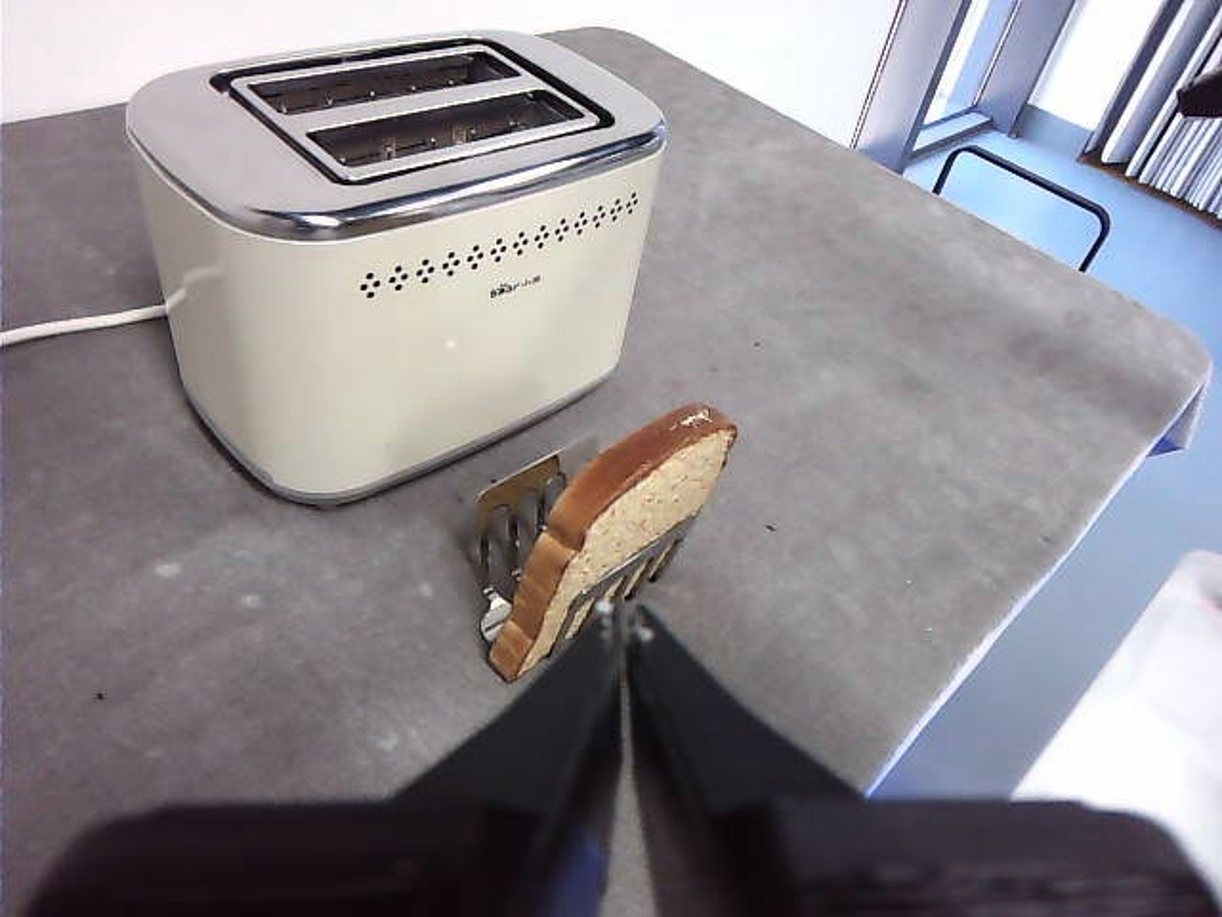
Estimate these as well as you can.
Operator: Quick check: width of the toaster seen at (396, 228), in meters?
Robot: 0.249
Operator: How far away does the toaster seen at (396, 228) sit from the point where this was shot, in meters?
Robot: 0.362
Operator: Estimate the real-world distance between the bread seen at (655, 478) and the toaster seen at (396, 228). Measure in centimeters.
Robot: 15.1
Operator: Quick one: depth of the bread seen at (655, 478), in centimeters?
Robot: 34.0
